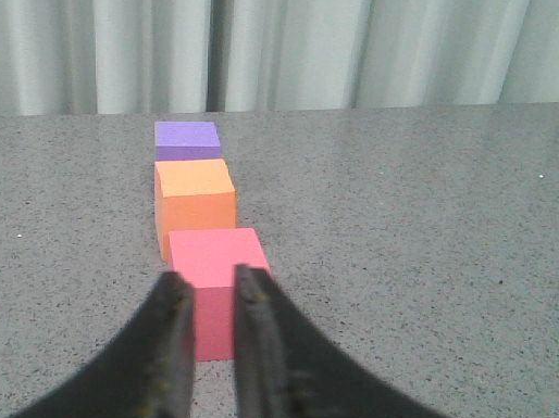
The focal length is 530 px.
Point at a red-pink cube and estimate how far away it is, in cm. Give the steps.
Location: (205, 255)
Opposite edges: (217, 230), (223, 360)
Apparent span = √((223 − 217)² + (360 − 230)²) = 130 px
True span ≈ 8.4 cm
Distance from the camera = focal length × true span / apparent span = 530 × 8.4 / 130 = 34.2 cm
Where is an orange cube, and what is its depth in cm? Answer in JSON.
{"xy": [195, 190], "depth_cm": 41.2}
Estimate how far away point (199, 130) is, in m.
0.521
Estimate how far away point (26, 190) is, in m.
0.519
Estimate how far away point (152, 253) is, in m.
0.439
